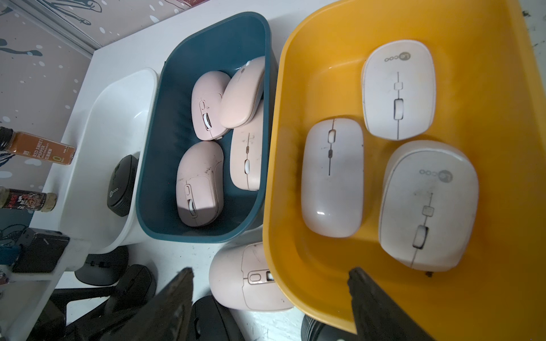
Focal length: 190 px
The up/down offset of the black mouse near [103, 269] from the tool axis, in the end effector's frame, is 157 mm down.
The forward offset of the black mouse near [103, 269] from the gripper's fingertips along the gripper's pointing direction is 122 mm.
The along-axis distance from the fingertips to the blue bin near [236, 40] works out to 236 mm.
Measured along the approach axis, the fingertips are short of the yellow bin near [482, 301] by 12 mm.
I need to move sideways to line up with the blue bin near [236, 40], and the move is 49 mm to the left.
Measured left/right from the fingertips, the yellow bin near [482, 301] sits 134 mm to the right.
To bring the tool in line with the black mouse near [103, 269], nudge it left.
